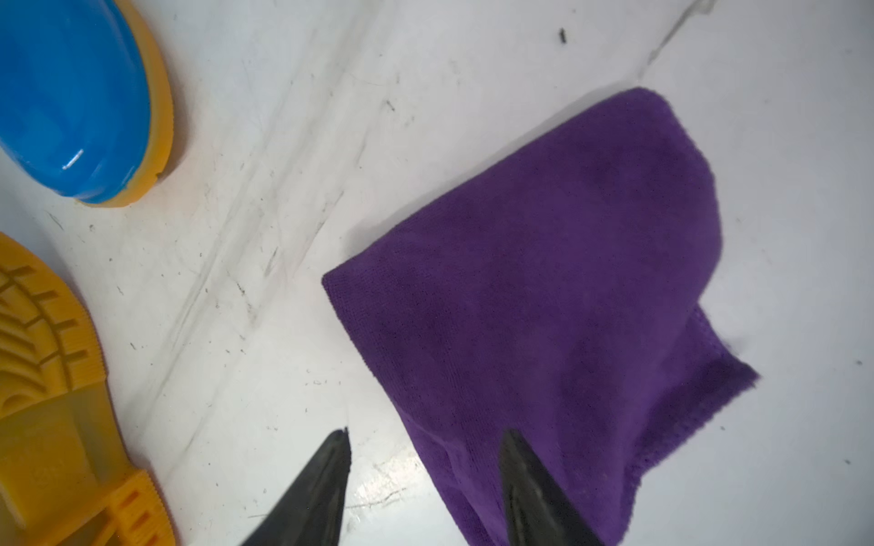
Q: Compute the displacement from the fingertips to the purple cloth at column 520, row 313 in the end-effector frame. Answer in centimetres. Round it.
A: To get to the purple cloth at column 520, row 313: 4 cm to the right, 2 cm up and 4 cm forward.
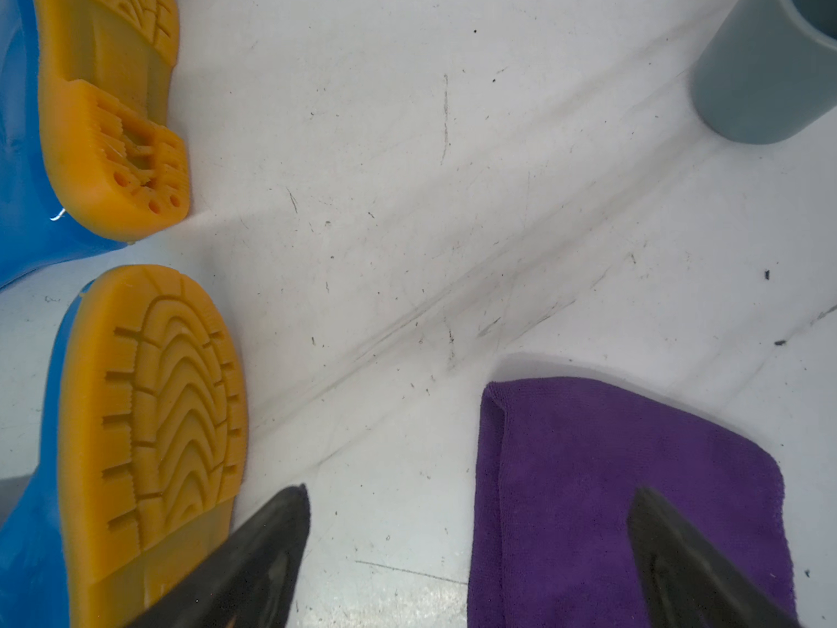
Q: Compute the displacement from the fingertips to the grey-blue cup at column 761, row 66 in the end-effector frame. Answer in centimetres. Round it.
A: To get to the grey-blue cup at column 761, row 66: 15 cm to the right, 10 cm up and 16 cm forward.
